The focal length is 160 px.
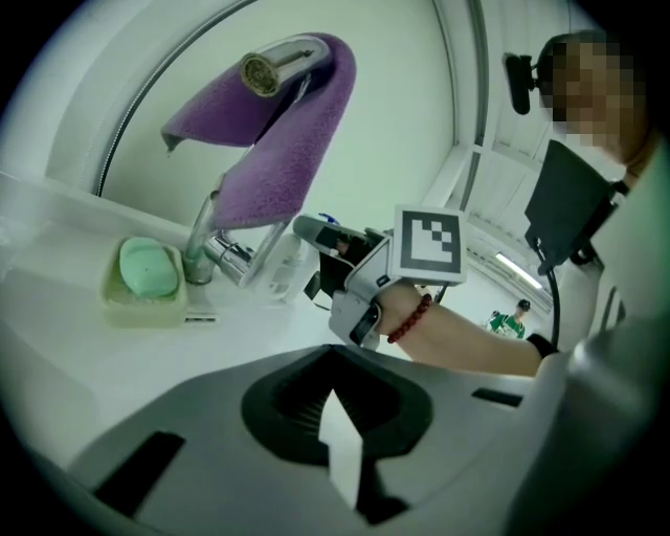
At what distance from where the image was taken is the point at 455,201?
75.91 inches

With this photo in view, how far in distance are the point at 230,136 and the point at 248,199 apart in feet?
0.222

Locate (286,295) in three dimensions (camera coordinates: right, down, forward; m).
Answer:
(-0.083, 0.045, 0.268)

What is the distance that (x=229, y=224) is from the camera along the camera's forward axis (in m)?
0.075

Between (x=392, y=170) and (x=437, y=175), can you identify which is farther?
(x=437, y=175)

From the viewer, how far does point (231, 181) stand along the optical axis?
7.7 centimetres

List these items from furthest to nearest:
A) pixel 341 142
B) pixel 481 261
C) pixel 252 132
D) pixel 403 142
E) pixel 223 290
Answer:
pixel 481 261, pixel 403 142, pixel 341 142, pixel 223 290, pixel 252 132

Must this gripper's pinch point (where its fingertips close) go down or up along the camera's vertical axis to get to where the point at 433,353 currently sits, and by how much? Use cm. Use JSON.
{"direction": "down", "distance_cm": 3.1}

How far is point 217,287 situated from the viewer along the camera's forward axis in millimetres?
192

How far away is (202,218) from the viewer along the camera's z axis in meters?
0.142

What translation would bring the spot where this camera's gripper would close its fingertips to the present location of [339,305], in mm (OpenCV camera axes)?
(-2, -18, 48)

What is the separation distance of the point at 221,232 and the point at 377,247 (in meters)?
0.170

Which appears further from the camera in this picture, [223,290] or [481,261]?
[481,261]

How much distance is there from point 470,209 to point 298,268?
3070mm

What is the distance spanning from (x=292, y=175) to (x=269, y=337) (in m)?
0.219

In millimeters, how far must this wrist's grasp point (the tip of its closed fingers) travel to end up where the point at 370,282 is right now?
51

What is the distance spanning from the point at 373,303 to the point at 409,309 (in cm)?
3.7

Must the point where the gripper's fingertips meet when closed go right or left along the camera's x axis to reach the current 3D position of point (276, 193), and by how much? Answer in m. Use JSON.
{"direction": "left", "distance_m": 0.039}

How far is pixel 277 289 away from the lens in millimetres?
215

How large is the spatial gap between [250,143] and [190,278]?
169 millimetres

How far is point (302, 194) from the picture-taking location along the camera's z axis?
87mm

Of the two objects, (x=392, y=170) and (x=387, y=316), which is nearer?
(x=387, y=316)

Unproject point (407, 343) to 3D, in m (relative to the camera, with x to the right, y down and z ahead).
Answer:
(0.078, 0.079, 0.150)

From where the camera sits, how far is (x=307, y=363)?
0.254 ft

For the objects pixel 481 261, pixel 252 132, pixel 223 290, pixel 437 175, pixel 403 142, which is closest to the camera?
pixel 252 132

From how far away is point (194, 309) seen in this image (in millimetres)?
143

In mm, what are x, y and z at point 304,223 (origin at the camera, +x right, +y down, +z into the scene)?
(-35, -54, 177)
